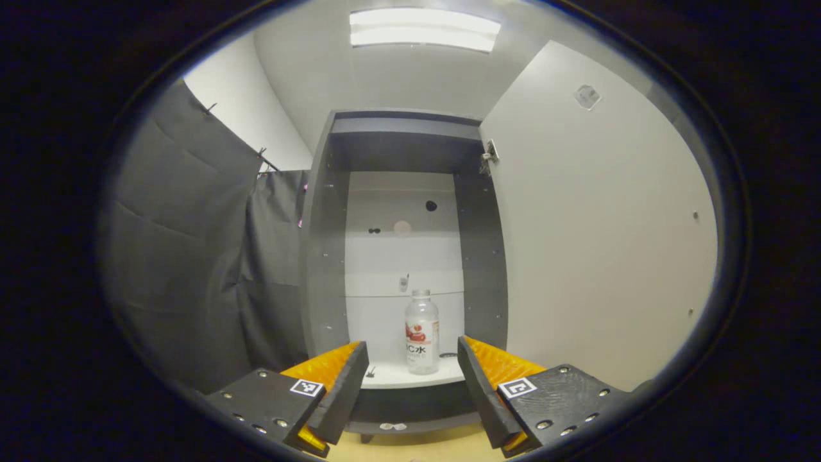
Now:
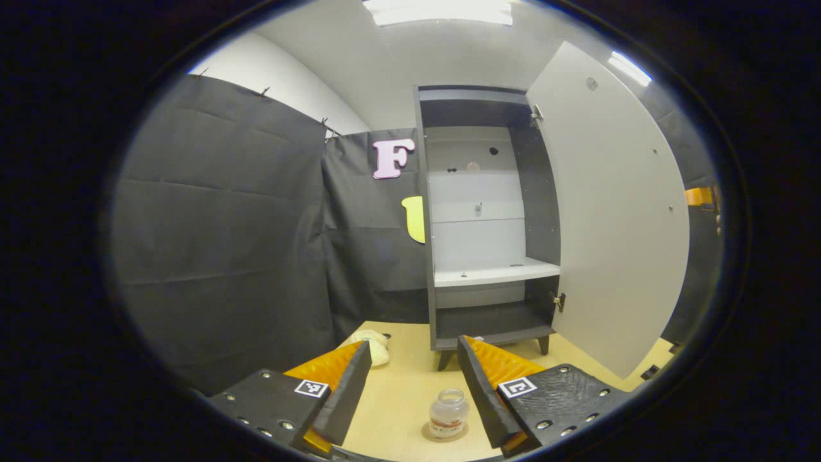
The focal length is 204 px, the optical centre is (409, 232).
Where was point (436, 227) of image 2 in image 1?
[349, 302]
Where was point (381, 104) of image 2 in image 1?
hidden
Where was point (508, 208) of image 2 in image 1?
[444, 280]
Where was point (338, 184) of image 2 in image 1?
[261, 228]
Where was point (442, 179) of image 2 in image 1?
[362, 241]
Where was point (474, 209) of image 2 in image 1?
[399, 282]
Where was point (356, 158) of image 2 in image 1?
[284, 201]
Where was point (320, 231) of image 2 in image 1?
[236, 281]
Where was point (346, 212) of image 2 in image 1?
[264, 262]
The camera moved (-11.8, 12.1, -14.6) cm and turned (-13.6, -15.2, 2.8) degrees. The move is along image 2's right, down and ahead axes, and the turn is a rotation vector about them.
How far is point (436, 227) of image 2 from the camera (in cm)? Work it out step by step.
In image 1: (349, 302)
Lens distortion: too large to triangulate
Estimated depth ≈ 76.7 cm
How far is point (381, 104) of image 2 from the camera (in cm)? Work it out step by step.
In image 1: hidden, so can't triangulate
Estimated depth ≈ 276.8 cm
